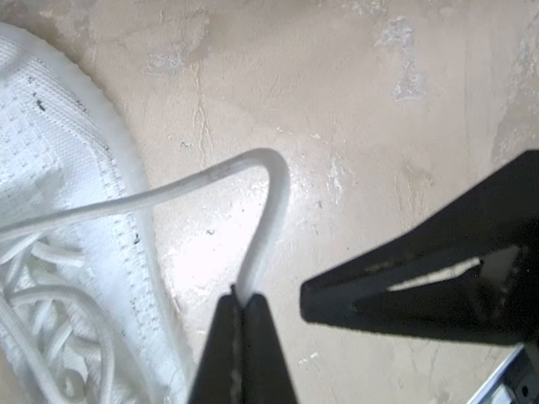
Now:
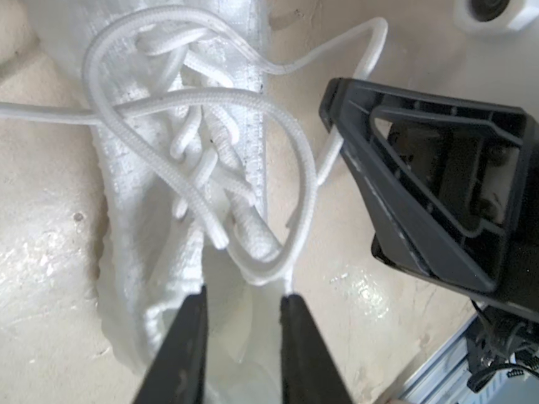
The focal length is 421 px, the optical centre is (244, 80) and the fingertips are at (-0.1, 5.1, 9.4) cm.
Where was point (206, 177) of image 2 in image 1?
[57, 351]
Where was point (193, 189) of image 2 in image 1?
[45, 365]
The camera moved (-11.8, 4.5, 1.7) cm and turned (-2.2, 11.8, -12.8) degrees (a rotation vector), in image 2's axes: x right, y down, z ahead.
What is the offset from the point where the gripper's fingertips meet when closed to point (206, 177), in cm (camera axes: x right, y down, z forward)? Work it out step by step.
Match in image 1: (57, 351)
Lens distortion: small
Corrected for the turn = (57, 351) rotated by (2.2, -11.8, 12.8) degrees = (-116, 301)
Parallax in x = -116 − 206 = -322 px
Pixels from centre = -116 − 244 = -360 px
Depth = (focal length × move right − pixels from centre × move ahead) / parallax = (421 × (-11.8) − (-360) × 1.7) / (-322) = (-4967.8 − (-612)) / (-322) = -4355.8 / (-322) = 13.5 cm
Right of the camera ≈ -1.2 cm
Down from the camera ≈ 2.9 cm
Offset = (right, down, depth) − fingertips = (-1.2, 2.9, 13.5) − (-0.1, 5.1, 9.4) = (-1.1, -2.2, 4.1) cm
Would closing now pinch that exact spot? no
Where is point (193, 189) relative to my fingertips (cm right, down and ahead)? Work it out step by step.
Match in image 1: (45, 365)
Lens distortion: small
Corrected for the turn = (45, 365) rotated by (2.2, -11.8, 12.8) degrees = (-135, 315)
Parallax in x = -135 − 193 = -328 px
Pixels from centre = -135 − 244 = -379 px
Depth = (focal length × move right − pixels from centre × move ahead) / parallax = (421 × (-11.8) − (-379) × 1.7) / (-328) = (-4967.8 − (-644.3)) / (-328) = -4323.5 / (-328) = 13.2 cm
Right of the camera ≈ -1.6 cm
Down from the camera ≈ 3.2 cm
Offset = (right, down, depth) − fingertips = (-1.6, 3.2, 13.2) − (-0.1, 5.1, 9.4) = (-1.5, -1.9, 3.8) cm
Would closing now pinch that exact spot? no
